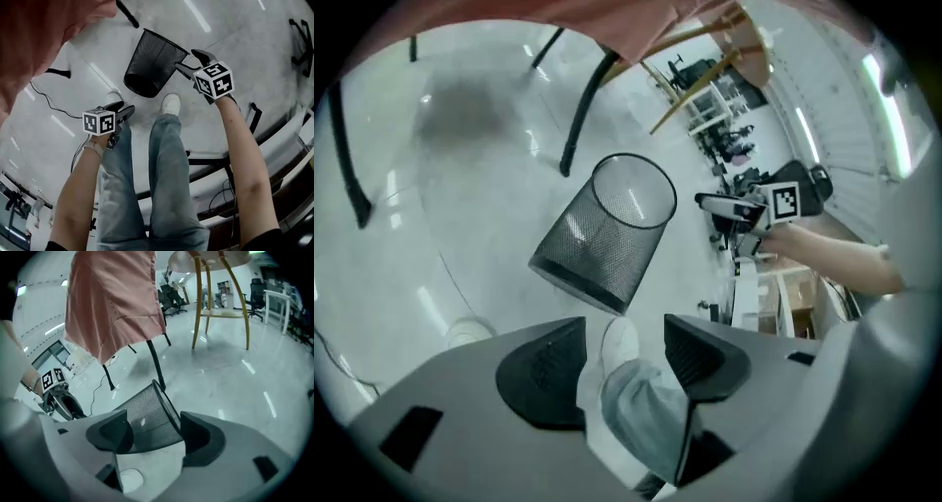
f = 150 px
the spot at column 506, row 230-to-spot at column 742, row 153 depth gap: 2.262 meters.
lens-to-white shoe at column 620, row 339 distance: 0.384 meters.
deeper object, the spot at column 717, row 282 vs the spot at column 669, row 252: The spot at column 717, row 282.
the spot at column 742, row 153 distance from the white shoe at column 620, row 339: 4.105 meters.
